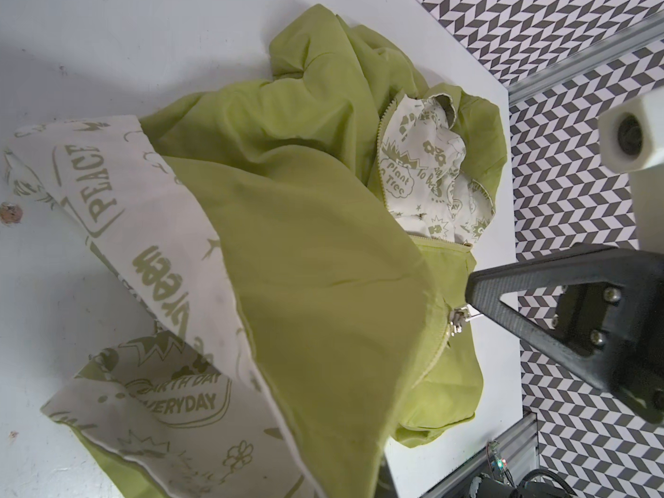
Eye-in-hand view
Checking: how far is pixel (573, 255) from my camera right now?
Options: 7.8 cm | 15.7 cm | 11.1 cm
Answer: 15.7 cm
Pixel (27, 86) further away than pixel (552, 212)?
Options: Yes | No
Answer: No
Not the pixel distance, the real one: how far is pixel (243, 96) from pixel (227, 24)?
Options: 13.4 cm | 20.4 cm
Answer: 13.4 cm
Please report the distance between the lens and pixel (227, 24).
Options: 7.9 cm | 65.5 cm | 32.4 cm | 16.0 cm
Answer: 32.4 cm
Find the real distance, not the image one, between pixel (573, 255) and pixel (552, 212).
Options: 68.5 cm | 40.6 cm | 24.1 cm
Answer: 68.5 cm
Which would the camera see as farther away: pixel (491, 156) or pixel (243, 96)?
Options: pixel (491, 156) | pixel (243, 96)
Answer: pixel (491, 156)
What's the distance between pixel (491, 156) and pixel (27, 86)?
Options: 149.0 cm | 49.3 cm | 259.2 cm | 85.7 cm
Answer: 49.3 cm
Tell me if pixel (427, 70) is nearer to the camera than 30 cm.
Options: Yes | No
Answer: No
